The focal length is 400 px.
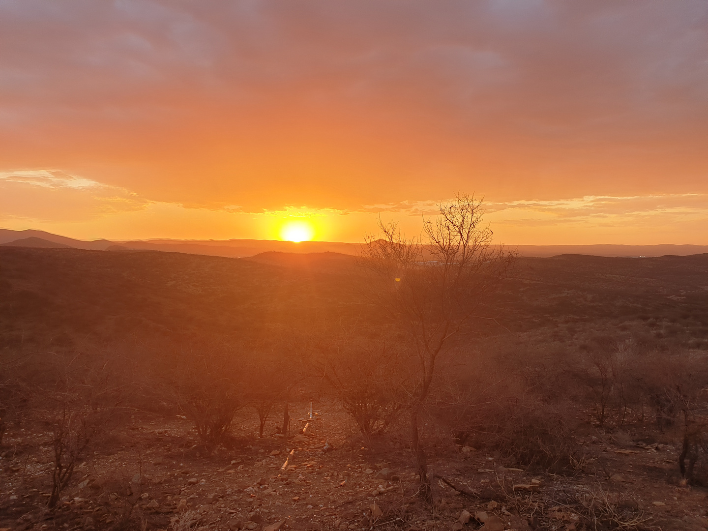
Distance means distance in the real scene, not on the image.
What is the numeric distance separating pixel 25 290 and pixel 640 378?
34.6 meters

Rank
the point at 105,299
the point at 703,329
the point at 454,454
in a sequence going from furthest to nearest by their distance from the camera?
the point at 105,299 > the point at 703,329 > the point at 454,454

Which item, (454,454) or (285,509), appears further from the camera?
(454,454)

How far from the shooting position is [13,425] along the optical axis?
373 inches

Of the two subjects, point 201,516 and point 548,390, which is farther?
point 548,390

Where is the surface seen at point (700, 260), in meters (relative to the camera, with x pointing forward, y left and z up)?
(74.44, -64.48, 0.96)

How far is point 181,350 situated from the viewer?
1010 centimetres

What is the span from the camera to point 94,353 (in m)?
15.3

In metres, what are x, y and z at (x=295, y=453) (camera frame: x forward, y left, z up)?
(9.20, 1.35, -4.31)

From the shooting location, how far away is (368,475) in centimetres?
787

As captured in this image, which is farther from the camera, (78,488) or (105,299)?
(105,299)

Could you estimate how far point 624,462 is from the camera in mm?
8445

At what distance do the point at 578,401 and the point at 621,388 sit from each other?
4.71 feet

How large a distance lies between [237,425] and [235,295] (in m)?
28.1

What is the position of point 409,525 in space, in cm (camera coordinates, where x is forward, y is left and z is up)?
(586, -82, -381)

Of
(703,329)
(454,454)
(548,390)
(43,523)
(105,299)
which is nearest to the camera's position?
(43,523)

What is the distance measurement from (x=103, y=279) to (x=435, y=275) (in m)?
38.0

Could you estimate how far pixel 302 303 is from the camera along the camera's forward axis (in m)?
35.3

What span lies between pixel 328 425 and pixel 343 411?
4.72 feet

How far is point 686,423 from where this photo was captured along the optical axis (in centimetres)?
745

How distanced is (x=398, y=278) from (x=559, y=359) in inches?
442

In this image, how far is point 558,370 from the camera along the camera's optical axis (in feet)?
43.9

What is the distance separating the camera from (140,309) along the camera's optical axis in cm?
2884
